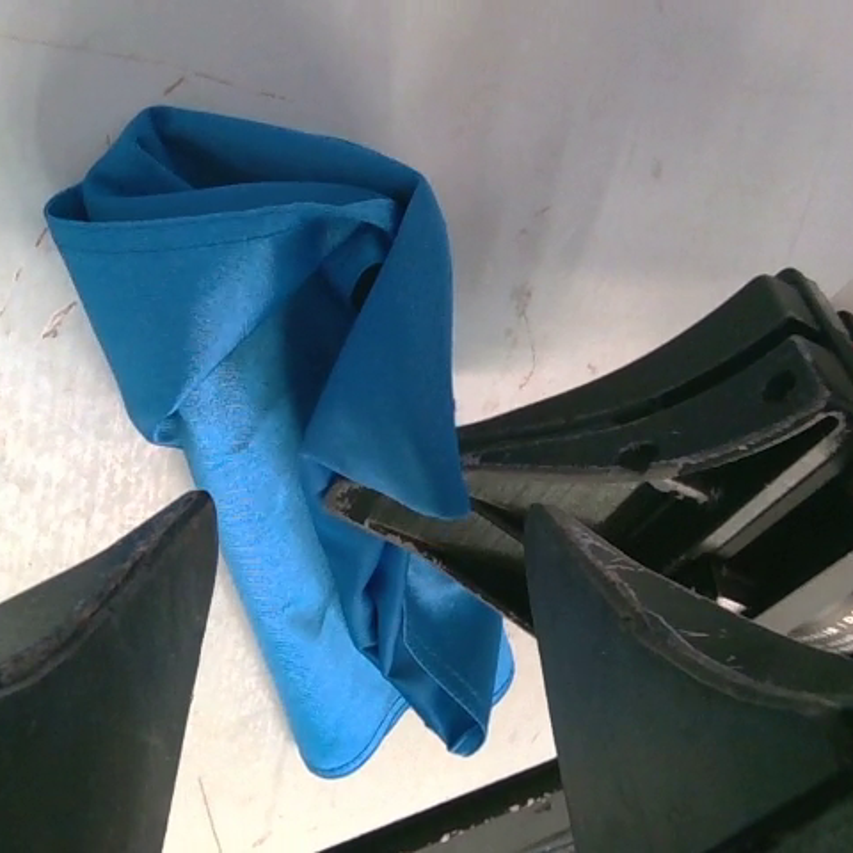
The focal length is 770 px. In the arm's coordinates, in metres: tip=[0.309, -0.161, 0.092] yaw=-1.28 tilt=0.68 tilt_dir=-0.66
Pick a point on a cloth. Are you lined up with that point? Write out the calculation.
Cloth: pixel (251, 239)
Going straight down, the gripper lands at: (246, 407)
Error right in the picture ≈ -0.002 m
Error up in the picture ≈ 0.046 m
Picture right, in the arm's axes = (cos(yaw), sin(yaw)) = (cos(-1.28), sin(-1.28)) = (0.287, -0.958)
Picture up, in the arm's axes = (-sin(yaw), cos(yaw)) = (0.958, 0.287)
Move = error right × picture right + error up × picture up = -0.002 × (0.287, -0.958) + 0.046 × (0.958, 0.287) = (0.043, 0.015) m
New position = tip + move = (0.309, -0.161) + (0.043, 0.015) = (0.352, -0.146) m
Length of the move = √(0.043² + 0.015²) = 0.046 m
Lined up (within 0.02 m)? 0.046 ≥ 0.02, so no
